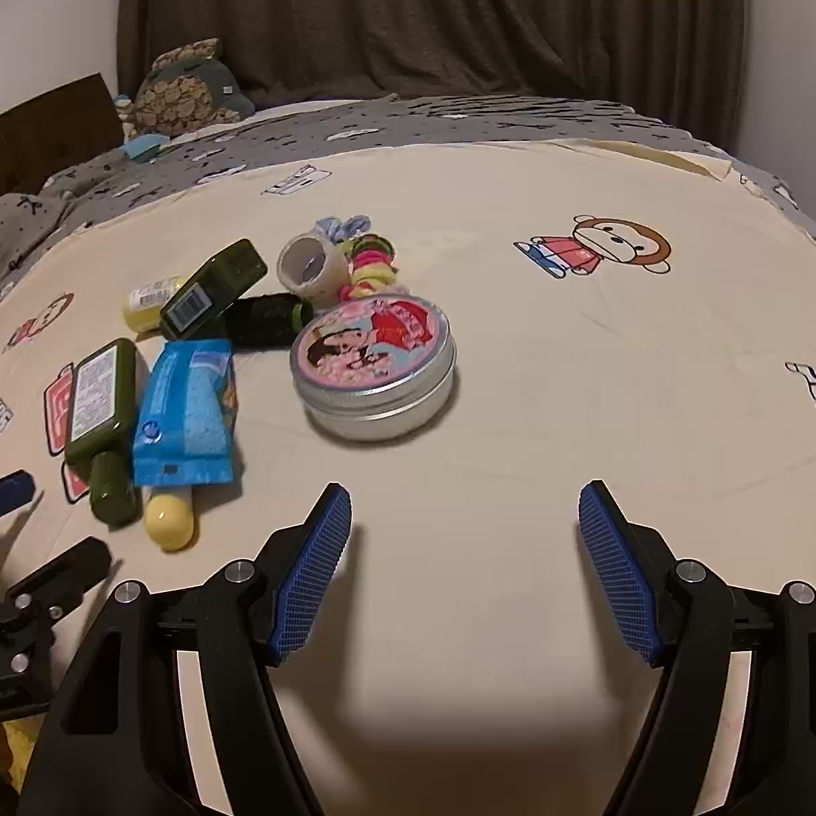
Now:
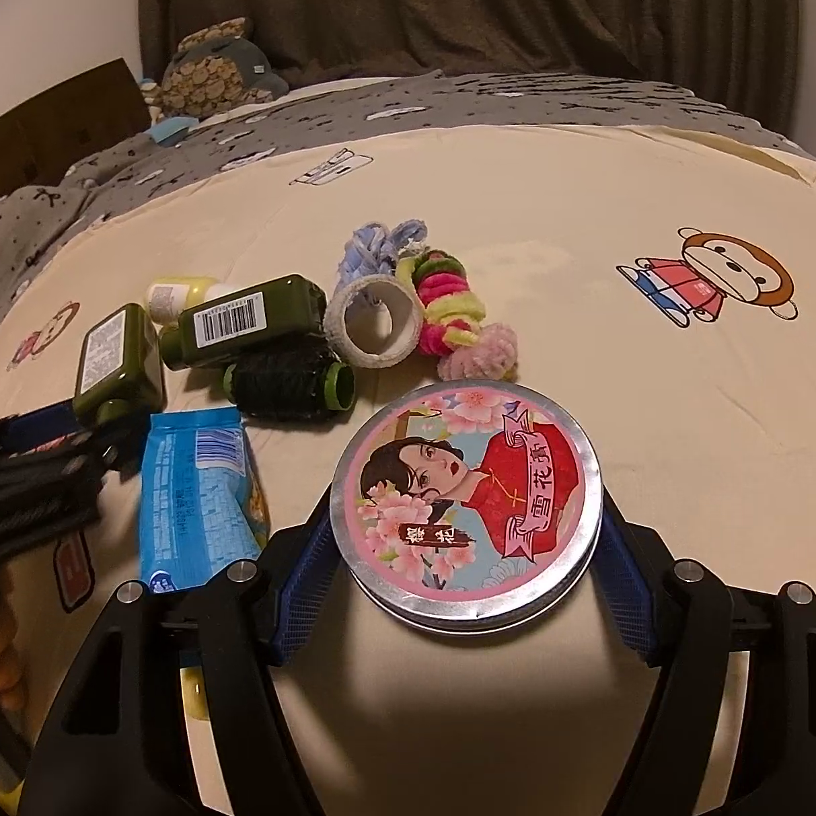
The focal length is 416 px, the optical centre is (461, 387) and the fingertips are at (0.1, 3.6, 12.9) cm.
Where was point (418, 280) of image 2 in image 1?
[352, 255]
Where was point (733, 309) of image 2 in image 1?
[608, 267]
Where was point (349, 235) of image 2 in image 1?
[312, 224]
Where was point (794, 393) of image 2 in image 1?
[654, 318]
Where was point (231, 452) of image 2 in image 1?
[217, 360]
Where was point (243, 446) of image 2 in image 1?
[228, 360]
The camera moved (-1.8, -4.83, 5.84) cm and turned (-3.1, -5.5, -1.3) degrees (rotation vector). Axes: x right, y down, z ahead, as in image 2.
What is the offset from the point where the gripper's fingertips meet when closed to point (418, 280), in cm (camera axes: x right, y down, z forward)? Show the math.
In image 1: (352, 255)
Lens distortion: too large to triangulate
Depth ≈ 17.1 cm
Right of the camera = (x - centre x) * depth / focal length = (418 - 461) * 17.1 / 416 = -1.8 cm
Down from the camera = (y - centre y) * depth / focal length = (280 - 387) * 17.1 / 416 = -4.4 cm
Offset = (right, down, depth) - fingertips = (-1.8, -4.4, 17.1) - (0.1, 3.6, 12.9) = (-1.9, -8.0, 4.2) cm
If I closed now, would that point be between the fingertips? no
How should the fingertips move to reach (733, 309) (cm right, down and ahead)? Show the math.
In image 1: (608, 267)
Lens distortion: too large to triangulate
Depth ≈ 17.4 cm
Right of the camera ≈ 13.7 cm
Down from the camera ≈ -4.0 cm
Offset = (right, down, depth) - fingertips = (13.7, -4.0, 17.4) - (0.1, 3.6, 12.9) = (13.6, -7.6, 4.5) cm
If I closed now, would that point be between the fingertips? no
